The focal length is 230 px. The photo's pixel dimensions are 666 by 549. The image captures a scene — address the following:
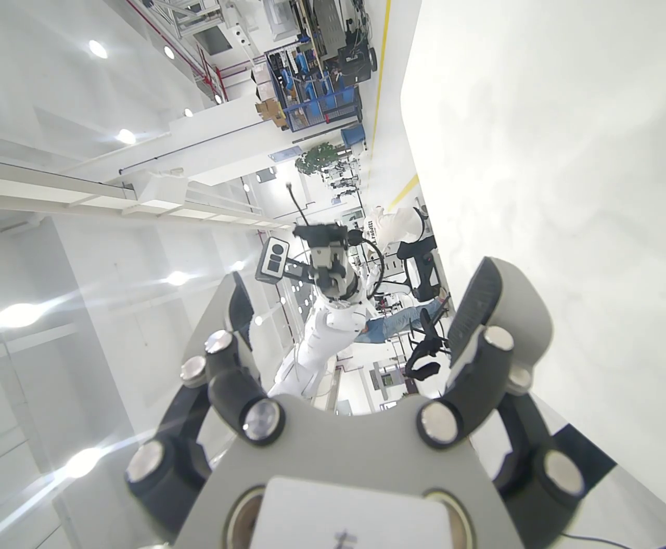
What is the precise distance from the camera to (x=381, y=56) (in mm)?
2779

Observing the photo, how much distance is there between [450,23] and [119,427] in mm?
5593

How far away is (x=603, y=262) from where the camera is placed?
0.18 metres

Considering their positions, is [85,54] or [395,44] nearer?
[395,44]

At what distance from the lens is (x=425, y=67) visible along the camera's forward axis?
15.29 inches

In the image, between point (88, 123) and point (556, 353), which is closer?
point (556, 353)

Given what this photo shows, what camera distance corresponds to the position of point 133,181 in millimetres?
4062

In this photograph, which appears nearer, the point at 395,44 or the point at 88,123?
the point at 395,44

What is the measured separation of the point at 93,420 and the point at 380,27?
625.7 cm

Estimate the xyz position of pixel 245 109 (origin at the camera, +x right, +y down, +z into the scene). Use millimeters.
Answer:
(-2095, -2871, 4522)

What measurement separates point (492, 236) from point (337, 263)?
0.718ft

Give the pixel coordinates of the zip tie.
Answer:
(296, 200)

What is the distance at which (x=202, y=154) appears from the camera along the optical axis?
14.904ft

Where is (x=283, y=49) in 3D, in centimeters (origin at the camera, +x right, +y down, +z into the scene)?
(-118.3, -354.2, 396.5)

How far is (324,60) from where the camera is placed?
335.4 centimetres

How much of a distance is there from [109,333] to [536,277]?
534.3 cm

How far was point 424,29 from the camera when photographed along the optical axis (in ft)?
1.18

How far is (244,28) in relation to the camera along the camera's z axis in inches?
164.08
